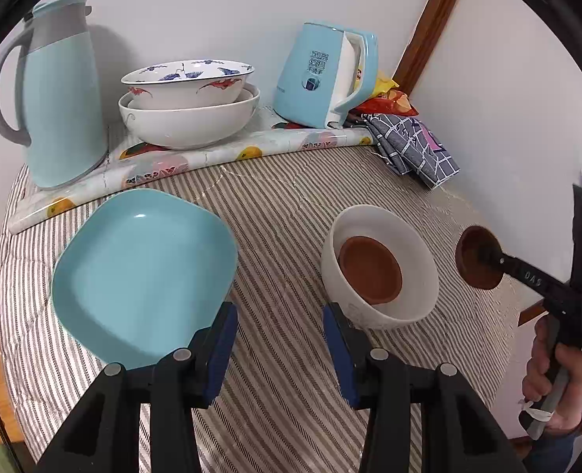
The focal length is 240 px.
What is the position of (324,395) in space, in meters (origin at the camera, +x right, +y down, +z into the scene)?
(0.030, 0.133, 0.170)

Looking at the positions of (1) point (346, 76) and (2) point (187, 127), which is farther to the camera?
(1) point (346, 76)

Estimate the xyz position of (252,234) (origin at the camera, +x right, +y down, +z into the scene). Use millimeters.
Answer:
(-39, -2, 245)

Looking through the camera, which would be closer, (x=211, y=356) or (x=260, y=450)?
(x=211, y=356)

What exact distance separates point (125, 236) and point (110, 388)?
0.549 feet

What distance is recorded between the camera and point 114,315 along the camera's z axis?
145 millimetres

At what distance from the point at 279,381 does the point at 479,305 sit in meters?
0.34

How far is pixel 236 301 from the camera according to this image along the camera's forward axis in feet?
0.65

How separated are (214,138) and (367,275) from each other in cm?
23.1

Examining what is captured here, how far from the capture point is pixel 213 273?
0.18 metres

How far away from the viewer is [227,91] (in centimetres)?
23.9

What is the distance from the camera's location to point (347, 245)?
223 millimetres

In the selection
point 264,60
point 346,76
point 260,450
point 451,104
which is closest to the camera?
point 260,450

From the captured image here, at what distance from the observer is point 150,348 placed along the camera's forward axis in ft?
0.46

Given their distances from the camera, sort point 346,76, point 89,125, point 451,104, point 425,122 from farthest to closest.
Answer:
point 425,122
point 451,104
point 346,76
point 89,125

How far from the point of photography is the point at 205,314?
0.16 m

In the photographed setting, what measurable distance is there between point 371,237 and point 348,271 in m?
0.06

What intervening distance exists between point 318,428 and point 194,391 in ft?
0.49

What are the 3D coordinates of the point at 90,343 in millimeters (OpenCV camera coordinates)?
(-138, 72, 111)

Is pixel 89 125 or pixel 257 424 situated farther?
pixel 89 125

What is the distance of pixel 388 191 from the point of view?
1.241ft

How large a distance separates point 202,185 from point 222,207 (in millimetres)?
42

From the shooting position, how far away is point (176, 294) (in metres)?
0.17
